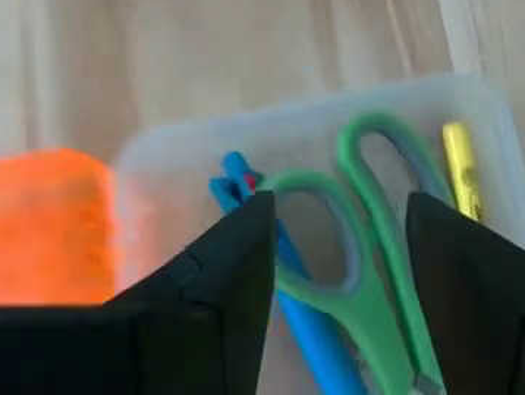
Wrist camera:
**Question:** Which direction, left or right in the image, do you nudge the blue pen located at [301, 306] to move it farther from the yellow marker located at [458, 166]?
**Answer:** Left.

**Question:** Spin the picture a full turn in its own plane. Which side of the yellow marker located at [458, 166] is the blue pen located at [301, 306] on then, left or right?
**Answer:** Left.

